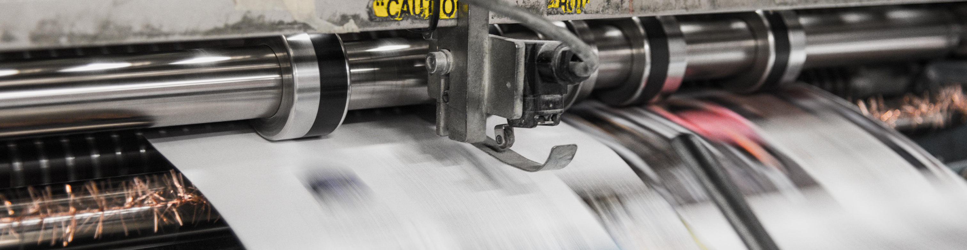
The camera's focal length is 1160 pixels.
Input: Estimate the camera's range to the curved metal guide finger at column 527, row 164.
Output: Estimated at 93.5 cm.
